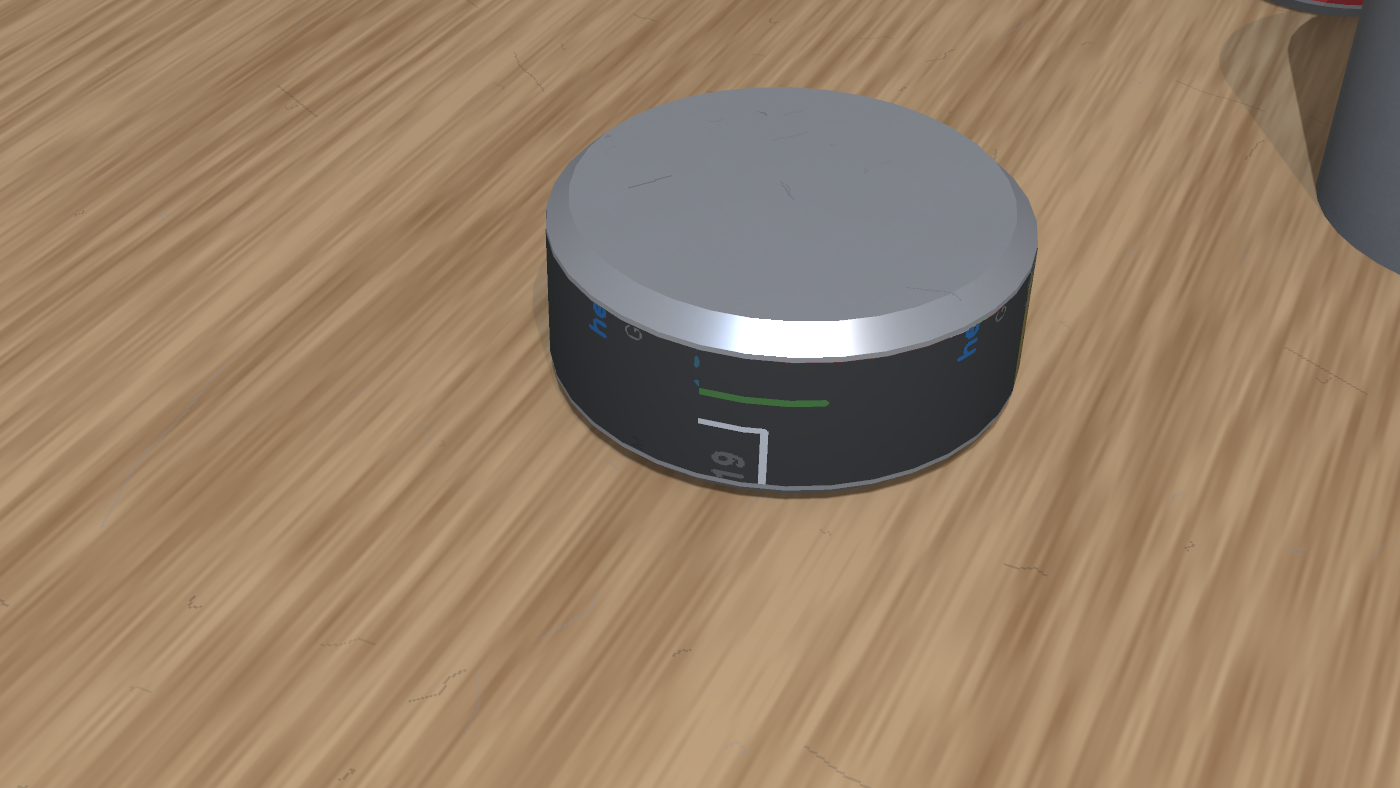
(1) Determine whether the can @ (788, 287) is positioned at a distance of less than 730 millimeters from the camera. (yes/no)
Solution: Yes
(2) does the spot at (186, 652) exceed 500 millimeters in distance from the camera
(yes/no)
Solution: No
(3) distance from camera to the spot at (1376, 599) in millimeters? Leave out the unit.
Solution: 287
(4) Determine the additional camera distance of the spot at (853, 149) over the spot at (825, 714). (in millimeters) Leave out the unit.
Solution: 61
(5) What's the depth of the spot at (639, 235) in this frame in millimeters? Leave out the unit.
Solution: 303
